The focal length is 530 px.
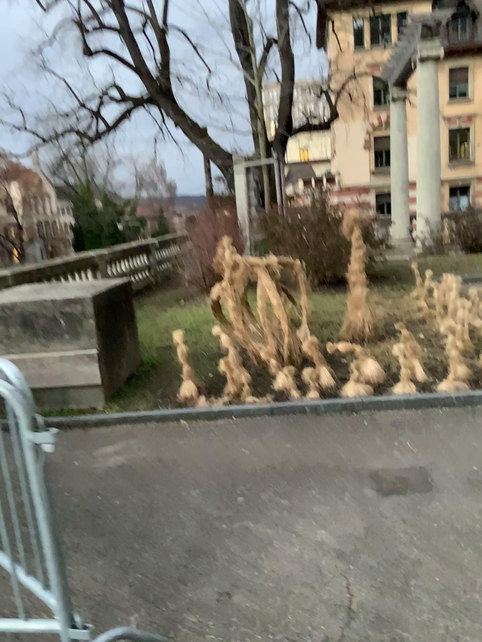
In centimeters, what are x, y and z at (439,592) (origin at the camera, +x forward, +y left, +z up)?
(202, -76, -105)

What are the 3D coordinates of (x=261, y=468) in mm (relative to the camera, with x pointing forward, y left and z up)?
(3180, -126, -926)

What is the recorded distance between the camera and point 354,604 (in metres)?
2.00

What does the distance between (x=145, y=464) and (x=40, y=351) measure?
1.60 m

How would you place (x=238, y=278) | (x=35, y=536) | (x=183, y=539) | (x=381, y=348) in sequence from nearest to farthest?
(x=35, y=536) < (x=183, y=539) < (x=381, y=348) < (x=238, y=278)

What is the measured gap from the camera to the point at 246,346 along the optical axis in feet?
15.3

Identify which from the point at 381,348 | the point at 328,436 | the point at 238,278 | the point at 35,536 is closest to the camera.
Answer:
the point at 35,536

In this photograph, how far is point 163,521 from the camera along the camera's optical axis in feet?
8.85

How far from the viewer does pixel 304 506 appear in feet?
8.91

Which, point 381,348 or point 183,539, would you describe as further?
point 381,348

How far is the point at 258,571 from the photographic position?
224 cm

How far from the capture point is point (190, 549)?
2.44 metres

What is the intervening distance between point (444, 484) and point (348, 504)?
1.76ft

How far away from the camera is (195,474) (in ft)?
10.5

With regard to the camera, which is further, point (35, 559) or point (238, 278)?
point (238, 278)

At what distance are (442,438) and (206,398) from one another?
185 cm

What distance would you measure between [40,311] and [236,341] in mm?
1673

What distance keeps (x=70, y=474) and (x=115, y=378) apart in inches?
54.8

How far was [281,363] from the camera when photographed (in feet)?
14.7

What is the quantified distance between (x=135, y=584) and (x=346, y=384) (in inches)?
90.8

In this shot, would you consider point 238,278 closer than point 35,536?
No

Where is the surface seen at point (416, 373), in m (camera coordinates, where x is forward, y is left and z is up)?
(4.03, -1.34, -0.45)

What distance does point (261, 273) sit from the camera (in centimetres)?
473
